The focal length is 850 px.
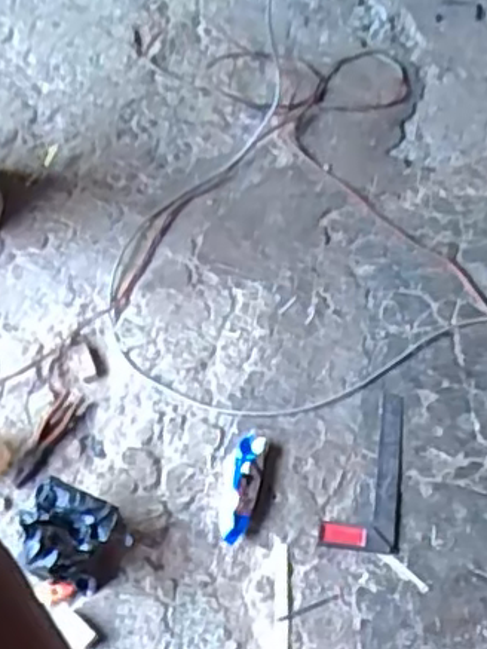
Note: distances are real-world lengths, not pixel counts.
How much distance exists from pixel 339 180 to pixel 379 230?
0.14m

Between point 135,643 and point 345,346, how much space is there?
64.2cm

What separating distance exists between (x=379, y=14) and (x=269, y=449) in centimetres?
107.4

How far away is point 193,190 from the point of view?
176.9cm

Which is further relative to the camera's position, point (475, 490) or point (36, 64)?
point (36, 64)

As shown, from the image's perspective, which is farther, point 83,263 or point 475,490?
point 83,263

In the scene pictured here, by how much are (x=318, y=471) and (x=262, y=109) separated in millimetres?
820

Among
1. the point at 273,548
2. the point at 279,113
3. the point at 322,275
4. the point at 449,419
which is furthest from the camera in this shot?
the point at 279,113

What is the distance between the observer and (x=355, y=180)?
1763 mm

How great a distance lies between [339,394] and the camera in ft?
4.86

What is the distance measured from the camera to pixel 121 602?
1.27m

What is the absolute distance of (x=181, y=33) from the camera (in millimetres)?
2010

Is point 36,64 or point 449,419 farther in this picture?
point 36,64

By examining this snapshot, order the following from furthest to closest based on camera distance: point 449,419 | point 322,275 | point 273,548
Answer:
point 322,275 > point 449,419 > point 273,548

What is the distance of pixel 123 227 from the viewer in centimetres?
171.1

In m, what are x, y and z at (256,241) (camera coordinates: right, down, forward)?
(0.025, -0.153, 1.701)

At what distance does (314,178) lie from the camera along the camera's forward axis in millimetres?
1772

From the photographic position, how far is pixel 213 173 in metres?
1.78

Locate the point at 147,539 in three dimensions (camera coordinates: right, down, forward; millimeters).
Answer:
(-156, 348, 1346)

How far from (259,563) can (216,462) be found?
192 mm

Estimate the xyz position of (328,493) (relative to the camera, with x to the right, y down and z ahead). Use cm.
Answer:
(14.1, 28.0, 138.0)

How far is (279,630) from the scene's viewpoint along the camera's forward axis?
1.25 meters

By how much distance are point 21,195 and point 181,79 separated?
0.42 meters
